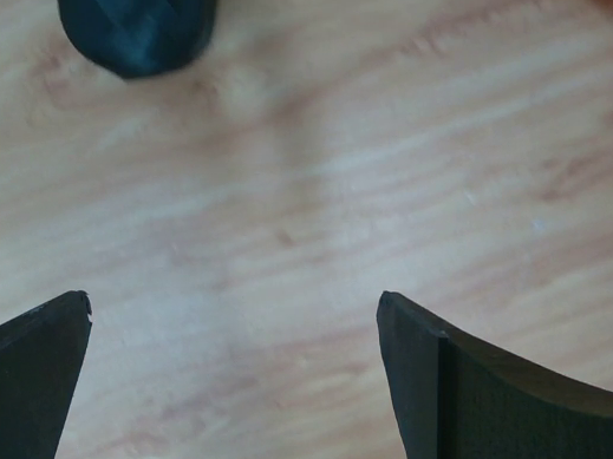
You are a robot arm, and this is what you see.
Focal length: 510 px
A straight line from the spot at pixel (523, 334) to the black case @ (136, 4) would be 23.3cm long.
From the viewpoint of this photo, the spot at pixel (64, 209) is 22.9cm away.
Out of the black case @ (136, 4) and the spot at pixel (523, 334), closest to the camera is the black case @ (136, 4).
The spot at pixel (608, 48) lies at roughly 23.4cm from the camera.
